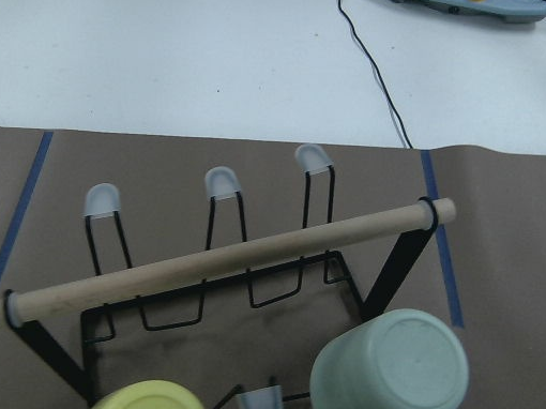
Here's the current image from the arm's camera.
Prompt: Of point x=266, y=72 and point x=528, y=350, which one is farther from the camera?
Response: Point x=266, y=72

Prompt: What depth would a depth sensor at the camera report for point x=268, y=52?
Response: 30.2 inches

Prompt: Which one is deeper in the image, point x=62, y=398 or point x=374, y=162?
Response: Point x=374, y=162

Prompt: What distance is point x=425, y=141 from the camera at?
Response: 27.1 inches

